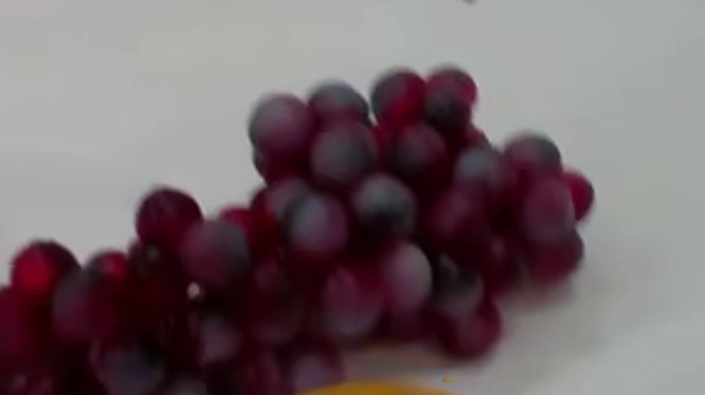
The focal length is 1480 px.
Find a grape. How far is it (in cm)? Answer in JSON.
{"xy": [345, 153], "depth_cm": 41.3}
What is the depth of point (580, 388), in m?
0.439
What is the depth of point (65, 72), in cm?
55.4
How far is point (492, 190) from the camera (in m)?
0.440
